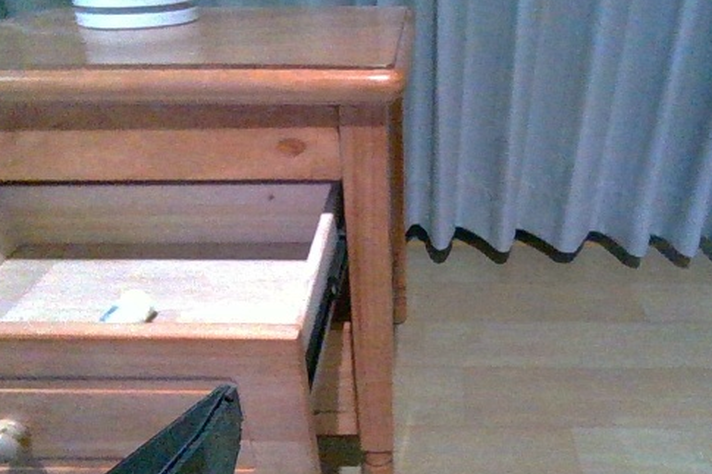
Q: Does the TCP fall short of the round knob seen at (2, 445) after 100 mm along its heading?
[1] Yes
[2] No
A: [1]
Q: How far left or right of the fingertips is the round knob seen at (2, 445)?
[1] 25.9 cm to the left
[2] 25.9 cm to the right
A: [1]
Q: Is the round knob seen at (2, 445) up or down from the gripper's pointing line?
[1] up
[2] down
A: [2]
